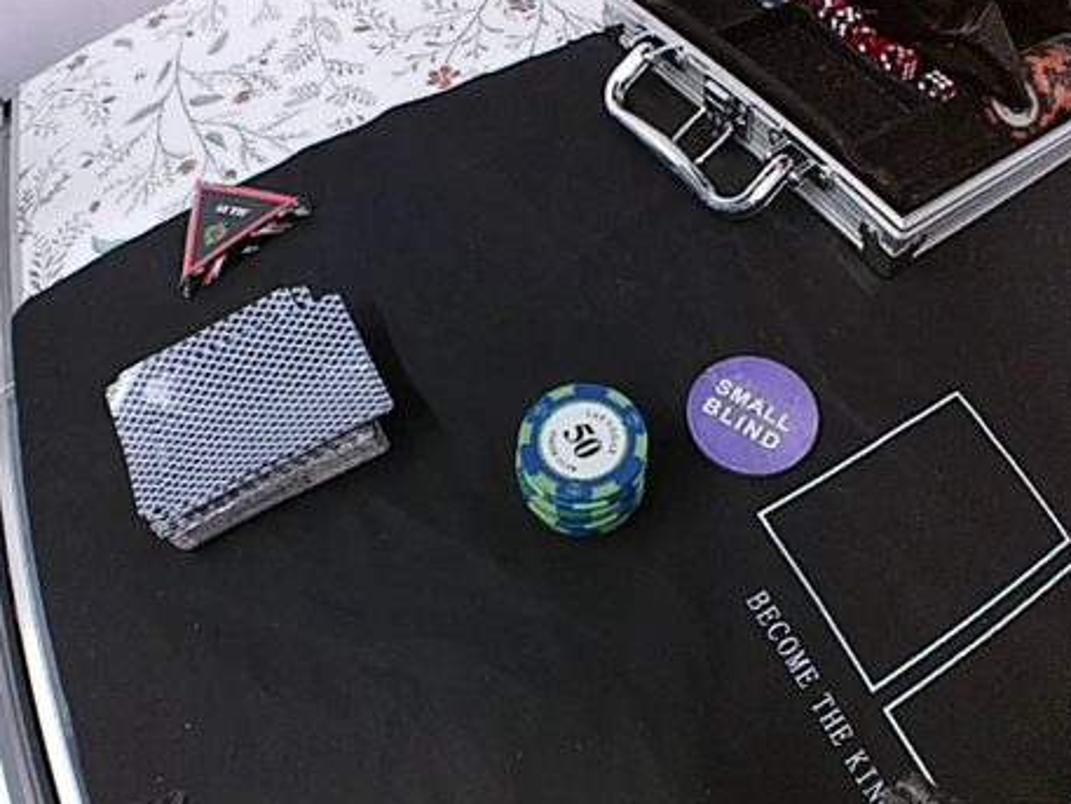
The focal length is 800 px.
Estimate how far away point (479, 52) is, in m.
0.39
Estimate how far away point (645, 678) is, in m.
0.24
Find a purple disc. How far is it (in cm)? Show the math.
Position in the image: (753, 413)
Opposite edges: (687, 416), (816, 416)
Apparent size = 816 - 687 = 129 px
True size ~ 4.6 cm
Distance = focal length * true size / apparent size = 800 * 4.6 / 129 = 28.5 cm
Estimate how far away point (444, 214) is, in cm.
33.6
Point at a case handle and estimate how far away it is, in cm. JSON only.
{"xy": [640, 59], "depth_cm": 34.0}
